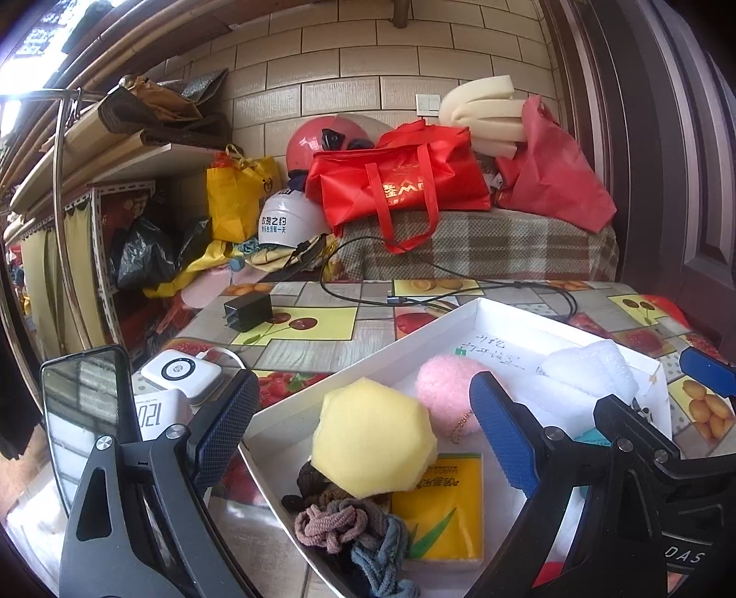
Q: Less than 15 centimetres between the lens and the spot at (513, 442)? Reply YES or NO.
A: YES
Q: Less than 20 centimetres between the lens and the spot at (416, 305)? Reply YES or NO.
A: NO
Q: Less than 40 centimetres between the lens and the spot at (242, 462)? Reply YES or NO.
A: YES
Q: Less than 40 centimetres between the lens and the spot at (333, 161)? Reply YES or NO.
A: NO
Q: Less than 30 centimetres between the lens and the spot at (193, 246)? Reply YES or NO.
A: NO
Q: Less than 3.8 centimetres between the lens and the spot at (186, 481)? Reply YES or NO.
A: NO
